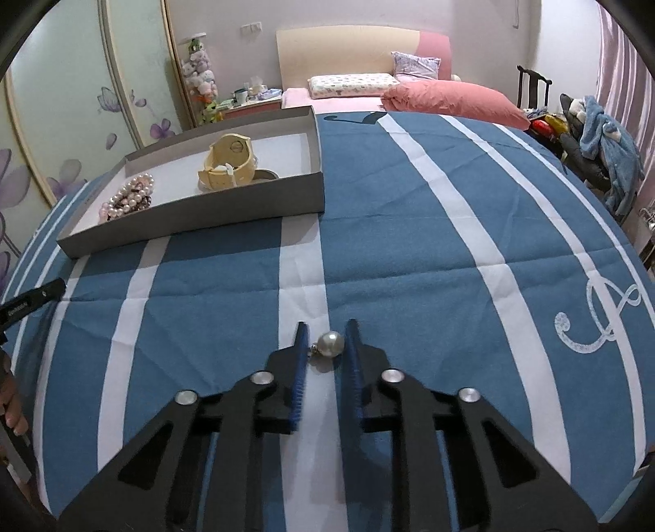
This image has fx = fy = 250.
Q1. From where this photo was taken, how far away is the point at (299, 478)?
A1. Roughly 0.082m from the viewpoint.

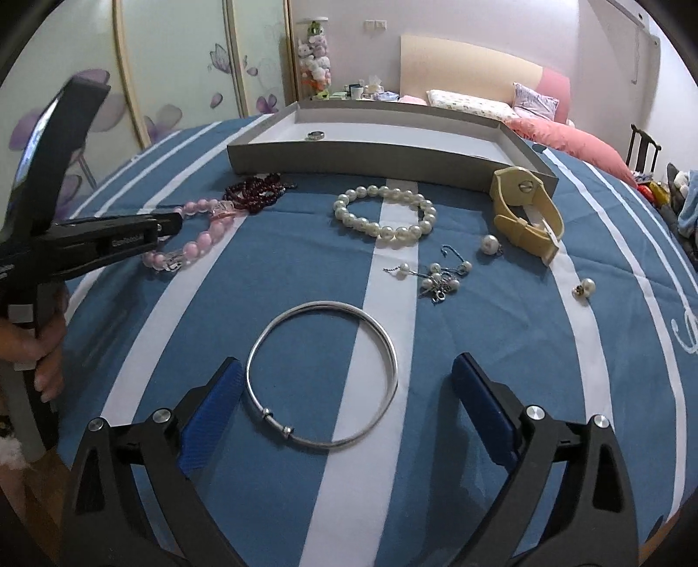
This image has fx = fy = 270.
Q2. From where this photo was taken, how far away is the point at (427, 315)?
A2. Roughly 0.135m from the viewpoint.

